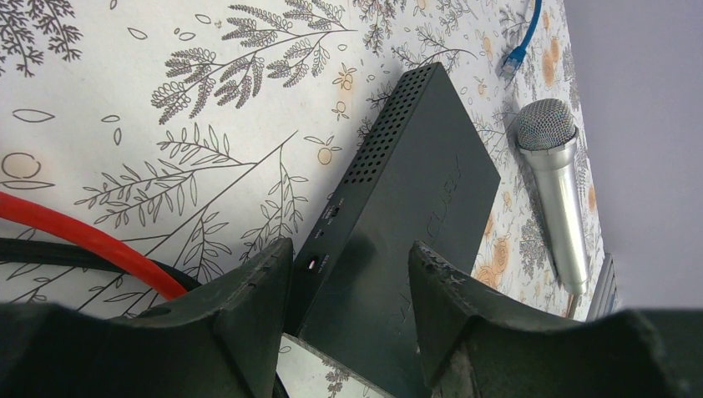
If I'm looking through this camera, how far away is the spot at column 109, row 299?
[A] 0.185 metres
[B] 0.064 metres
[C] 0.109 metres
[C]
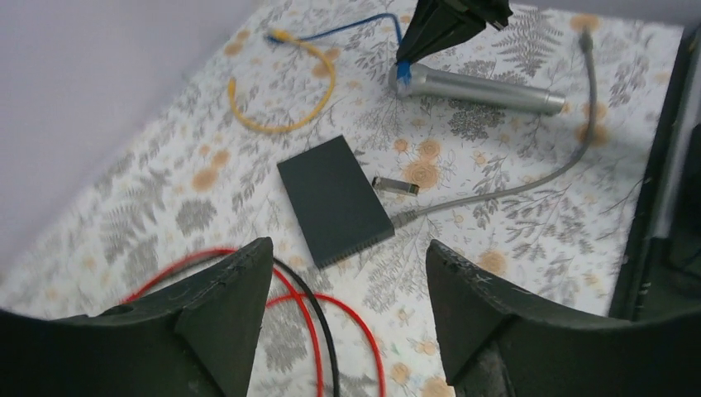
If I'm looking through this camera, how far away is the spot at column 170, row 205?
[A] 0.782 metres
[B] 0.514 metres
[B]
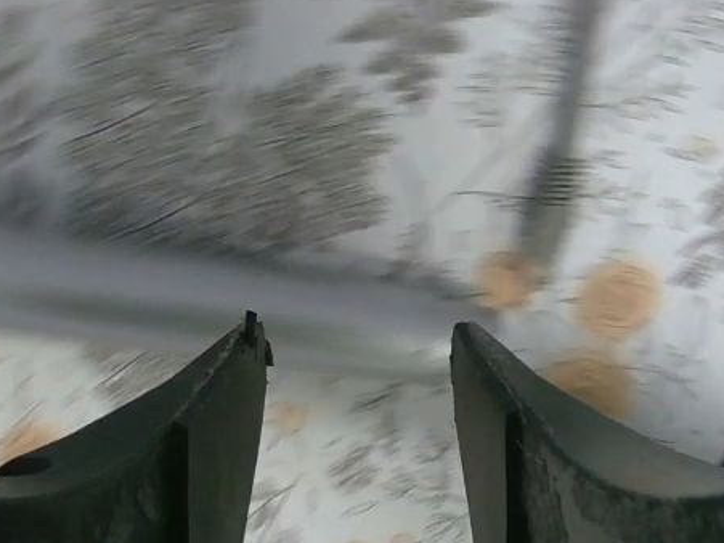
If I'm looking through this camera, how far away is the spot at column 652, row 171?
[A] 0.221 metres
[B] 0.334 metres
[A]
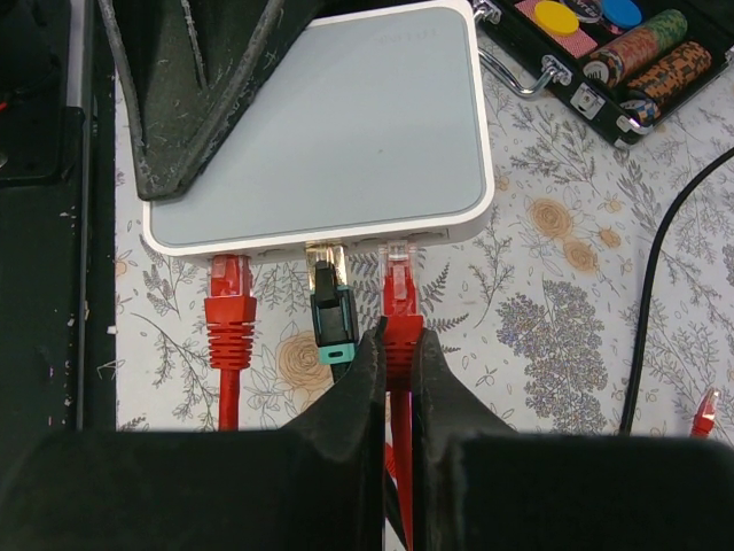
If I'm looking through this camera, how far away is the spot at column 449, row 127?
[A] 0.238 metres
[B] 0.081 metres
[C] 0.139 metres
[C]
